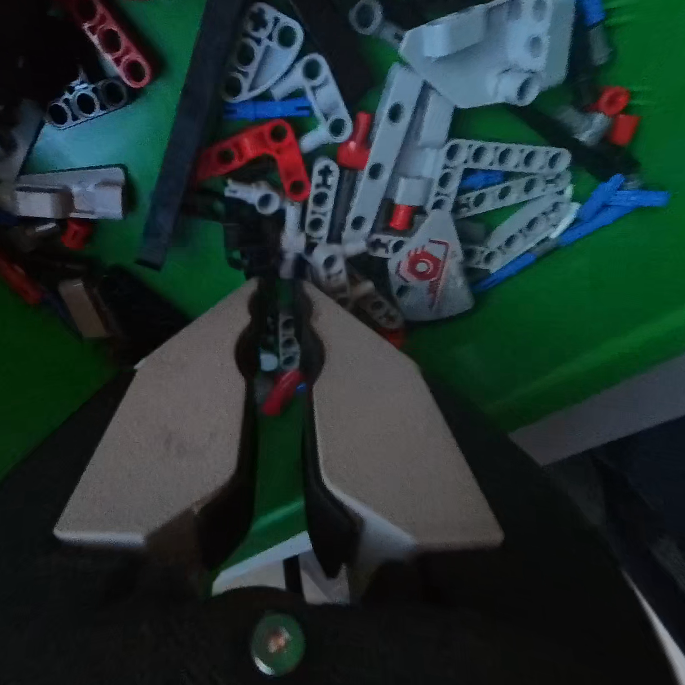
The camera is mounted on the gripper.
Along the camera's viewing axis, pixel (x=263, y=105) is 5 in out.
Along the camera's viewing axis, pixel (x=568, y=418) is 9 in out.
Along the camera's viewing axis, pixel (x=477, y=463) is 3 in out.
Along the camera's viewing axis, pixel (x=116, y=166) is 5 in out.
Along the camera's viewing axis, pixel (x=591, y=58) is 5 in out.
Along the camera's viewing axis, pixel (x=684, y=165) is 6 in out.
